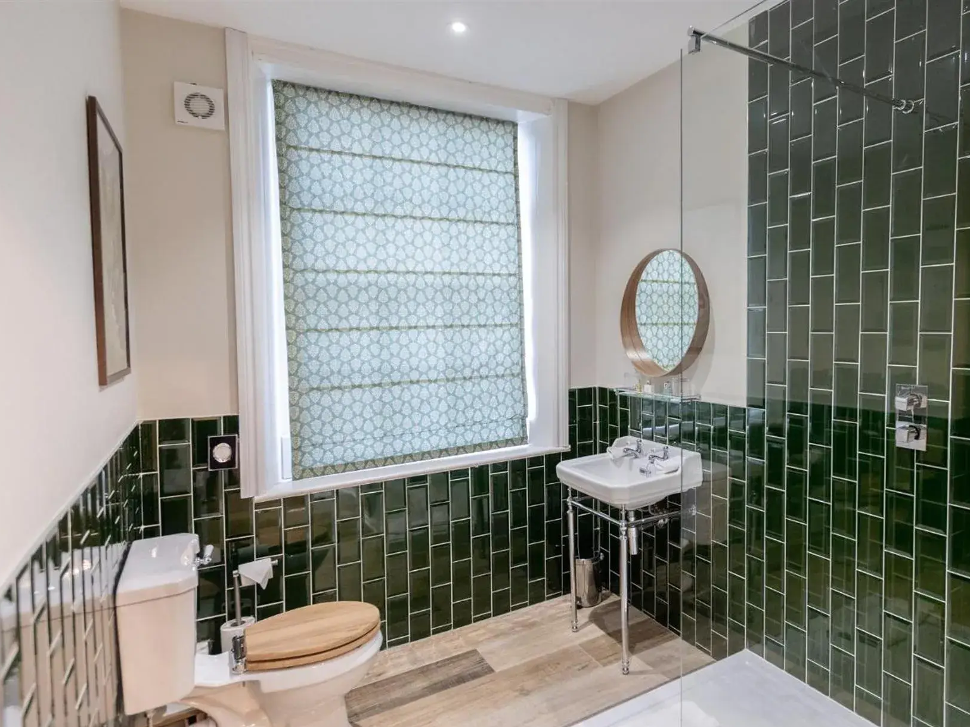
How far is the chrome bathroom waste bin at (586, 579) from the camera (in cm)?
314.8
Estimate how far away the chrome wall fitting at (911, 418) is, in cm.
191.4
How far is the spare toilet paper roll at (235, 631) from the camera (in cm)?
201.2
